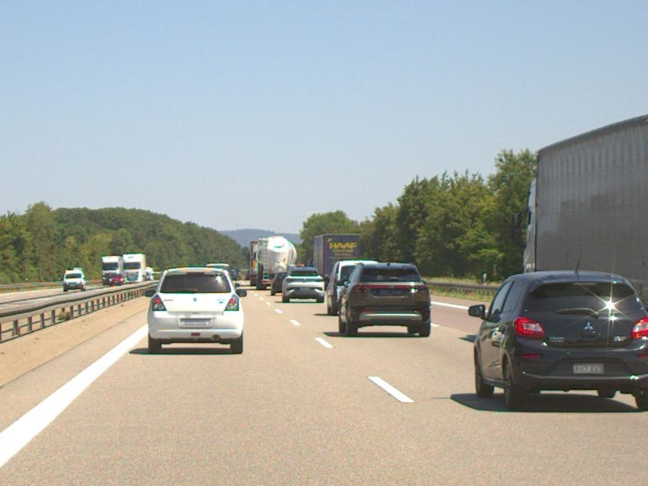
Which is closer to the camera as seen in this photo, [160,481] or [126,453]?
[160,481]

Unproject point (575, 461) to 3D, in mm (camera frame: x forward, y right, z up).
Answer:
(18071, 1985, -1717)

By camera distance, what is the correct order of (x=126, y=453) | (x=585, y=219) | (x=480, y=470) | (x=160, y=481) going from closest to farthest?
(x=160, y=481)
(x=480, y=470)
(x=126, y=453)
(x=585, y=219)

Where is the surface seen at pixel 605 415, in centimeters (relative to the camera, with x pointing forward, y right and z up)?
(2398, 294, -179)

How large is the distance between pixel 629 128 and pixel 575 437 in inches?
806

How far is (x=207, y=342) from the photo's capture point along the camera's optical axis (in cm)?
3893

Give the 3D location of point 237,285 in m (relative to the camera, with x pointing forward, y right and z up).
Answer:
(39.26, -1.49, -0.73)

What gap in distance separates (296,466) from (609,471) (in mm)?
2385

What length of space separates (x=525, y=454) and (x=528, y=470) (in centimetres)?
153

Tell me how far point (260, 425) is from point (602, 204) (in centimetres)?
2268

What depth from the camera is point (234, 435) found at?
2043 cm

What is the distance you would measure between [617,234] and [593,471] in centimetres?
2473

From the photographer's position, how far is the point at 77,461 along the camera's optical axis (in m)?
17.7

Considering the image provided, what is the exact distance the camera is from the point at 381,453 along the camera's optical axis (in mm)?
18766

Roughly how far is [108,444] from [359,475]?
3.25 meters

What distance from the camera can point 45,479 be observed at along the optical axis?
53.2ft

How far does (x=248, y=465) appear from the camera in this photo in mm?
17575

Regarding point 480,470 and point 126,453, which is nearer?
point 480,470

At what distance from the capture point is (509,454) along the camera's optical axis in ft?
61.8

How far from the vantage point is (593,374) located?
75.0 ft

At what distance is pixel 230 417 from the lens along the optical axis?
23.2 metres

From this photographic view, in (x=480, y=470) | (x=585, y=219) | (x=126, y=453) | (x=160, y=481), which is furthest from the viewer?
(x=585, y=219)
